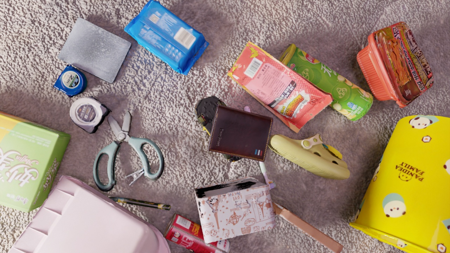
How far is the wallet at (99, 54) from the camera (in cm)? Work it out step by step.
Edge pixels: (68, 37), (122, 64)
Real size across the view ~ 12.5 cm
Size in pixels = sqrt((122 - 68)**2 + (64 - 37)**2) = 60 px
Focal length ~ 320 px
Depth = focal length * real size / size in pixels = 320 * 12.5 / 60 = 66.7 cm
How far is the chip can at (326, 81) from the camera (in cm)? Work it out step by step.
Edge pixels: (281, 55), (368, 111)
Real size across the view ~ 22.5 cm
Size in pixels = sqrt((368 - 281)**2 + (111 - 55)**2) = 103 px
Depth = focal length * real size / size in pixels = 320 * 22.5 / 103 = 69.9 cm
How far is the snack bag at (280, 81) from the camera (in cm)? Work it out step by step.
Edge pixels: (236, 60), (317, 114)
Real size across the view ~ 20.4 cm
Size in pixels = sqrt((317 - 236)**2 + (114 - 60)**2) = 97 px
Depth = focal length * real size / size in pixels = 320 * 20.4 / 97 = 67.3 cm
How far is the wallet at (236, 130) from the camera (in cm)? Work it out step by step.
Edge pixels: (211, 127), (269, 140)
Real size across the view ~ 12.1 cm
Size in pixels = sqrt((269 - 211)**2 + (140 - 127)**2) = 59 px
Depth = focal length * real size / size in pixels = 320 * 12.1 / 59 = 65.6 cm
